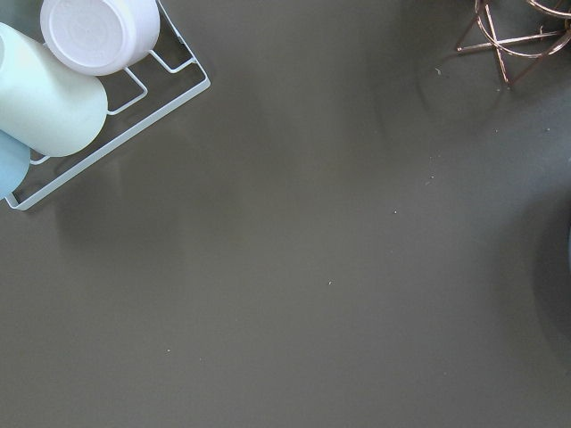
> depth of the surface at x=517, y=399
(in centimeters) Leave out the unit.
36.9
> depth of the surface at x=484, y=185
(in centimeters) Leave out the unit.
39.3
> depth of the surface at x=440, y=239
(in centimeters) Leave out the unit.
38.9
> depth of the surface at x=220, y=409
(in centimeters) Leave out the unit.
37.8
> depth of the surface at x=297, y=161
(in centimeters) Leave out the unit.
40.2
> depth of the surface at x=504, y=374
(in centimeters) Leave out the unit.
37.2
